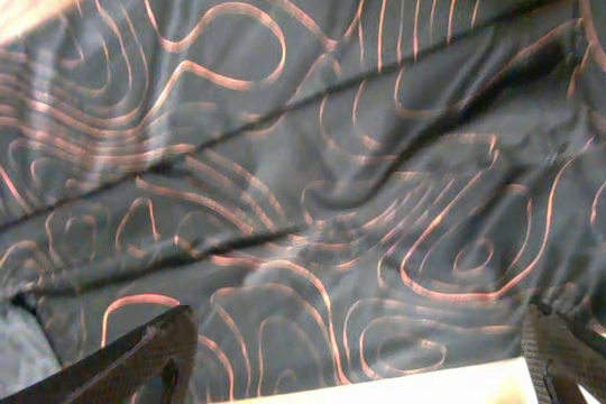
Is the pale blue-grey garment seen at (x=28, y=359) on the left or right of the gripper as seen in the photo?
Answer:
Left.
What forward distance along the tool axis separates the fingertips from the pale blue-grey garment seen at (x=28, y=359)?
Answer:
About 176 millimeters.
